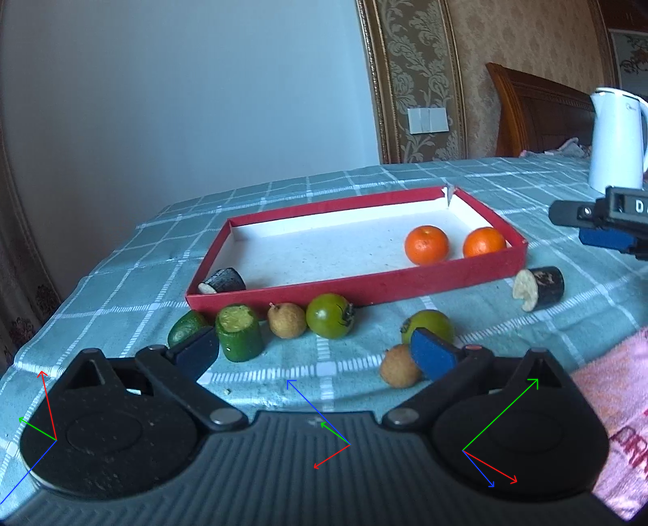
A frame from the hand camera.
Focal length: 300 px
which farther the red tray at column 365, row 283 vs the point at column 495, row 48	point at column 495, row 48
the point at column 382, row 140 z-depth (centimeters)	89.0
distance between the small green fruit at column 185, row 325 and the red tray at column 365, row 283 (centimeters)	14.4
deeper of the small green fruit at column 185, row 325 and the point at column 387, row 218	point at column 387, row 218
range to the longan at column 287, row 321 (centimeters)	21.6
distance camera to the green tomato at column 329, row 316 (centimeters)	20.5
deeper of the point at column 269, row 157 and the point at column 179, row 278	point at column 269, row 157
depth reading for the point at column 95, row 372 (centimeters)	7.2
